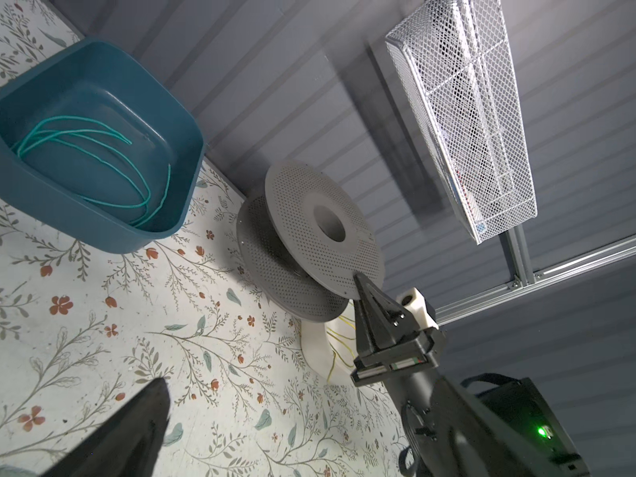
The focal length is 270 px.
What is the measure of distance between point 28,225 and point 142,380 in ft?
0.545

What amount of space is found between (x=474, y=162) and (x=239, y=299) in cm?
41.7

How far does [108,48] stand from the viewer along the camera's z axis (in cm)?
31.1

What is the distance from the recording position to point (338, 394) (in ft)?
1.746

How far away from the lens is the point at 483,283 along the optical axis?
0.847 m

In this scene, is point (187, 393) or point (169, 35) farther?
point (169, 35)

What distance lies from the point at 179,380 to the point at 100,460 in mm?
255

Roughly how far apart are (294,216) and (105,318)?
21.0cm

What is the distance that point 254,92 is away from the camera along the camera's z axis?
0.469 m

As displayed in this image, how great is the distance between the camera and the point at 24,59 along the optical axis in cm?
27.9

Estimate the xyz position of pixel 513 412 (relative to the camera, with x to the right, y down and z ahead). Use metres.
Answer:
(0.169, 0.142, 0.245)

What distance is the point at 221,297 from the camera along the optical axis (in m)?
0.378

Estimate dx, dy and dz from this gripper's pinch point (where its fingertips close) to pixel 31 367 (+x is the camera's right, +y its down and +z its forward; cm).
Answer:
(-20.8, 4.0, 9.2)

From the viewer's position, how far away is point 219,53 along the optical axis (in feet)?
1.406

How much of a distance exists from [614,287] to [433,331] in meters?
0.784

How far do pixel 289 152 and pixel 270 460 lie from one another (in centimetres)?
47.5

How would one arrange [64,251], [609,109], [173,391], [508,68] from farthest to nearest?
[609,109], [508,68], [173,391], [64,251]

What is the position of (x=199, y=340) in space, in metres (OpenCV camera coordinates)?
(-0.146, 0.117, 0.318)

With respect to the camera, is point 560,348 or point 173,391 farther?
point 560,348

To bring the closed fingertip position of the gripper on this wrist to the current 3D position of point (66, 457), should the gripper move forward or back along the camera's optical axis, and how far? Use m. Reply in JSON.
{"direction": "back", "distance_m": 0.035}

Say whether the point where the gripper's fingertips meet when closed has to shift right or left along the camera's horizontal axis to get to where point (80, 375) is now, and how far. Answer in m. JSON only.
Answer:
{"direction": "left", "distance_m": 0.190}

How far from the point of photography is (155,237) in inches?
9.85

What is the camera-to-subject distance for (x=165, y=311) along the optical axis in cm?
29.6

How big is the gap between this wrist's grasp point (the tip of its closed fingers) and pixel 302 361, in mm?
414

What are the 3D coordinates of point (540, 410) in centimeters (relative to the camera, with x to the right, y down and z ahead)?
(18.6, 13.5, 23.8)

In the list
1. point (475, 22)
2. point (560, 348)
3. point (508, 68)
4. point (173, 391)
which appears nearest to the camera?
point (173, 391)
